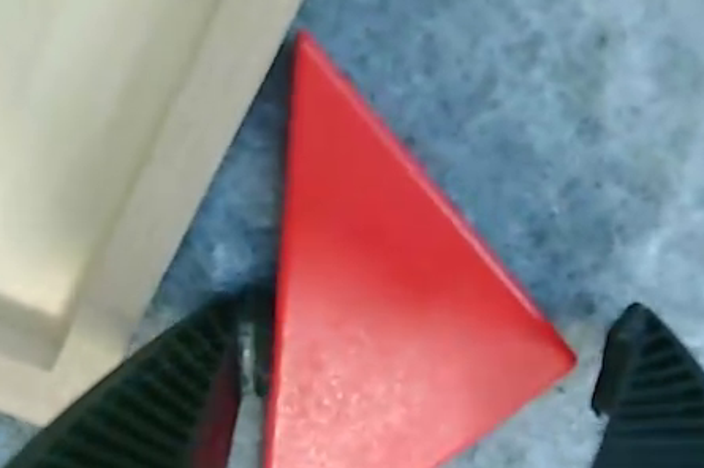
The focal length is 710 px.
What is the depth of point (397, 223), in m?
0.10
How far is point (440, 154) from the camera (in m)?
0.11
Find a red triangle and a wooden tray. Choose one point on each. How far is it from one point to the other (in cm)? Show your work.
Red triangle: pixel (412, 345), depth ≈ 11.1 cm
Wooden tray: pixel (38, 32), depth ≈ 10.4 cm
Gap across the image ≈ 7.3 cm
Depth gap = 11.1 − 10.4 = 0.7 cm
Total distance = √(gap across the image² + depth gap²) = √(7.3² + 0.7²) = 7.3 cm
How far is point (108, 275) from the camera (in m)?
0.11
